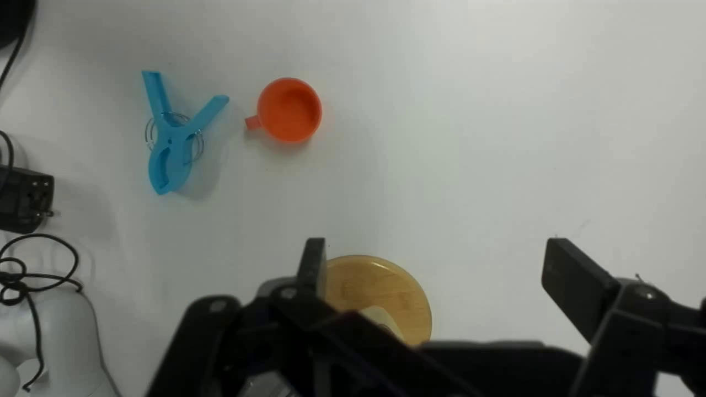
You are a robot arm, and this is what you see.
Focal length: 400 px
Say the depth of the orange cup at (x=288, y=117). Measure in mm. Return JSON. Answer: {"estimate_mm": 388}
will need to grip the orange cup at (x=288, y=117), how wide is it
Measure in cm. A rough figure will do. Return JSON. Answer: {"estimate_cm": 6}
